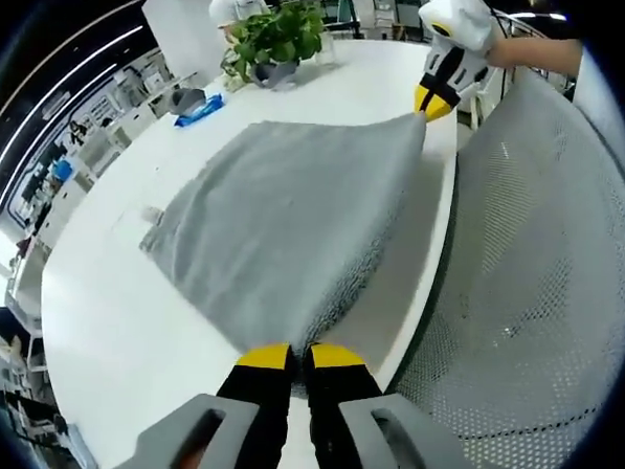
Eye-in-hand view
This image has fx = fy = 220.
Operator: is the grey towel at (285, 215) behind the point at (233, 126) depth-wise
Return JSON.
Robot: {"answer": false}
